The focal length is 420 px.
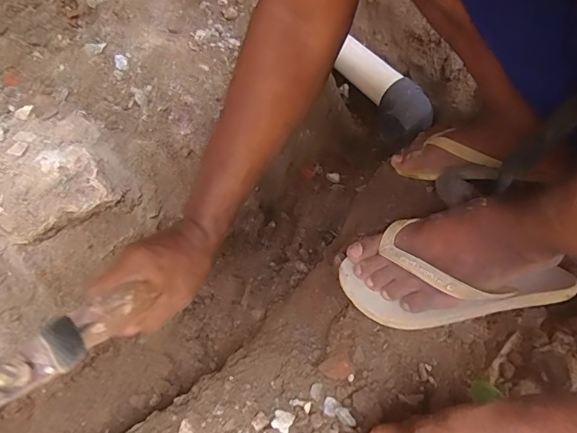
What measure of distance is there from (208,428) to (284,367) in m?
0.10

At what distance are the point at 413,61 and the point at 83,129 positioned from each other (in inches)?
26.48

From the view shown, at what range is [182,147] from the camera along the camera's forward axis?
0.62m

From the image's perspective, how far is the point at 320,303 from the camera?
556 mm

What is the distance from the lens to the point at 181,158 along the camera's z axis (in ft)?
2.03

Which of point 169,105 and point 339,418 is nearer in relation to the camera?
point 339,418

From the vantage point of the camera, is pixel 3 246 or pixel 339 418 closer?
pixel 339 418

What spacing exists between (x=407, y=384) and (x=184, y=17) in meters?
0.65

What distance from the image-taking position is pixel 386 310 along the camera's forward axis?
0.46m

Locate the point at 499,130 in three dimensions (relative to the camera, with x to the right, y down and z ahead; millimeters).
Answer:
(269, -111, 542)

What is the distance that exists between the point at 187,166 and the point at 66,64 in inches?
8.85

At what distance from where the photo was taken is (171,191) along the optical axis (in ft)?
2.03

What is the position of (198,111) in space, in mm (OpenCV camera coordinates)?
(-141, -164, 639)

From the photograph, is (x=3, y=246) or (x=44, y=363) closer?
(x=44, y=363)

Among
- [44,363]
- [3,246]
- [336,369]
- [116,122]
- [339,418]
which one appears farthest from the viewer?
[116,122]

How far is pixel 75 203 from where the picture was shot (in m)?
0.52

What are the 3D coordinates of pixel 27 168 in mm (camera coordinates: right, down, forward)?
(-321, -60, 508)

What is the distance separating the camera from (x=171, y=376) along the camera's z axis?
26.07 inches

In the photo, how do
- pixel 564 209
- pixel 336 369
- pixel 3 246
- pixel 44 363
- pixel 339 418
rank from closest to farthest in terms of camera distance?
1. pixel 44 363
2. pixel 564 209
3. pixel 339 418
4. pixel 336 369
5. pixel 3 246

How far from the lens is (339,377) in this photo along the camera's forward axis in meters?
0.45

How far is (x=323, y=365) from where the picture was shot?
458 millimetres

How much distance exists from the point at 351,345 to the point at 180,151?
1.165 ft

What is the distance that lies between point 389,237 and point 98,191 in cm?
36.4
